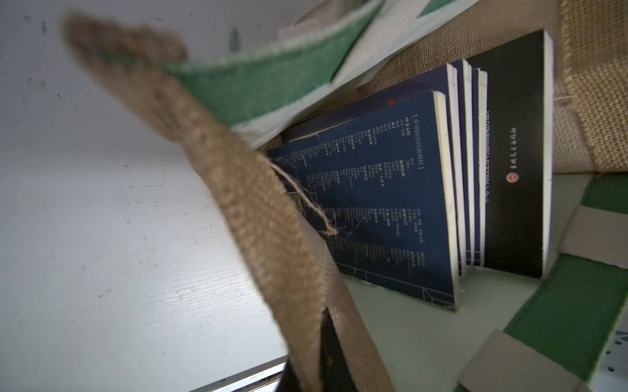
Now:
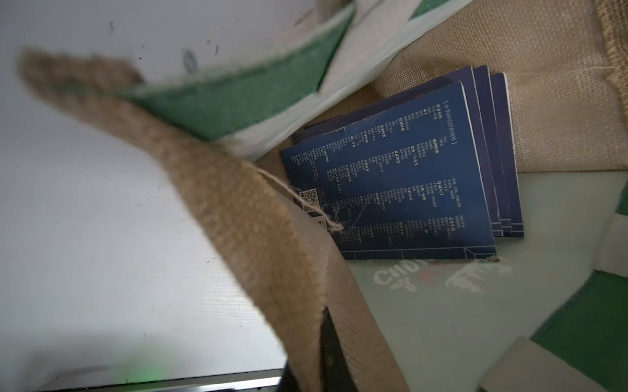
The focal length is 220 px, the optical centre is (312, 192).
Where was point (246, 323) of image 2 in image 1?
[169, 347]
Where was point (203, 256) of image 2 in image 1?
[94, 290]
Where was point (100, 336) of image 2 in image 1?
out of view
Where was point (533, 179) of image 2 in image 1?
hidden
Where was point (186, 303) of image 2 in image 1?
[84, 346]
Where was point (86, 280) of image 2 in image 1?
out of view
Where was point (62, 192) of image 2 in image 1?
out of view
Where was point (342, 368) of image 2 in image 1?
on the gripper
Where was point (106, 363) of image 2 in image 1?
out of view
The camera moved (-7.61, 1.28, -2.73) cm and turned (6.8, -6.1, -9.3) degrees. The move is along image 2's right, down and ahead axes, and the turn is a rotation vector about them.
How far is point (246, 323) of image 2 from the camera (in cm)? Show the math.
Match in image 1: (169, 347)
Lens distortion: small, but non-square pixels can throw off triangulation
Depth ≈ 26.1 cm
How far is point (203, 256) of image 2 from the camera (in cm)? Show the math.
Match in image 1: (94, 290)
Lens distortion: small
Corrected for the turn = (94, 290) rotated by (-6.8, 6.1, 9.3) degrees = (113, 278)
Disparity in x = 113 - 203 = -90 px
Pixels from centre = 113 - 312 = -199 px
Depth = (focal length · move right - pixels from centre · move ahead) / disparity = (220 · (-7.61) - (-199) · (-2.73)) / (-90) = (-1674.2 - 543.27) / (-90) = -2217.47 / (-90) = 24.6 cm
